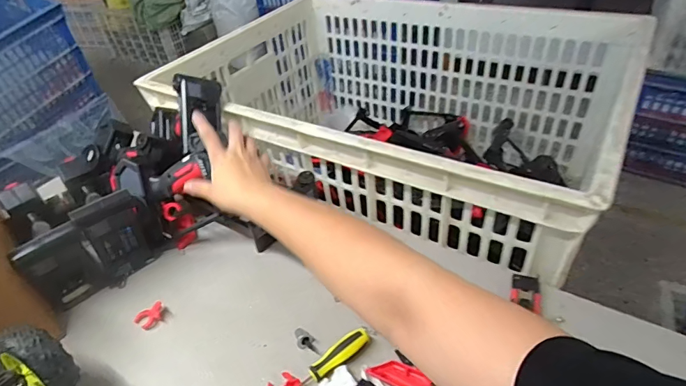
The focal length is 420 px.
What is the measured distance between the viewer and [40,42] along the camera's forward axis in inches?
59.42

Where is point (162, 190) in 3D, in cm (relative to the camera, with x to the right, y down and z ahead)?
(-27.8, -0.4, 63.1)

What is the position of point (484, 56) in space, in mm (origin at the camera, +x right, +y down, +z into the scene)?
(348, -338, 1057)

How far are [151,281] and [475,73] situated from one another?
35.36 inches

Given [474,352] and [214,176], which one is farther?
[214,176]

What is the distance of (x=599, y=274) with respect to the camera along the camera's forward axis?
137.7cm

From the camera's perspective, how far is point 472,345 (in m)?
0.27

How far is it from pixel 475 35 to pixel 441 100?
19.7cm

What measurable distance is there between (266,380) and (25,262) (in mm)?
336

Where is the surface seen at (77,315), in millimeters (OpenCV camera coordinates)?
(-383, 176, 586)

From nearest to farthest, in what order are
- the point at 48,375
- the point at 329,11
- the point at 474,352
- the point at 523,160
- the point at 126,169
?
the point at 474,352 < the point at 48,375 < the point at 126,169 < the point at 523,160 < the point at 329,11

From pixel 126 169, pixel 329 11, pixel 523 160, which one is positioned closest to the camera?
pixel 126 169

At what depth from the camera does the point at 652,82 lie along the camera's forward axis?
1610 mm

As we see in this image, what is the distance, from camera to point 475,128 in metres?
1.16

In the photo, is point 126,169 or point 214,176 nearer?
point 214,176

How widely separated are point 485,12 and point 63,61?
1.56 meters

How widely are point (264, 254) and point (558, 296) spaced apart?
40.8 centimetres

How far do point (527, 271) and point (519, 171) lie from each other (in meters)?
0.55

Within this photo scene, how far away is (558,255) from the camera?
54.0 centimetres

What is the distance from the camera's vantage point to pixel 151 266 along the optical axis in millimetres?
643

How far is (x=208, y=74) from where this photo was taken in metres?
0.96

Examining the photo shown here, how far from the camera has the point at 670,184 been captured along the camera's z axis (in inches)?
66.85

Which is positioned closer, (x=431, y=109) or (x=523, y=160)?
(x=523, y=160)
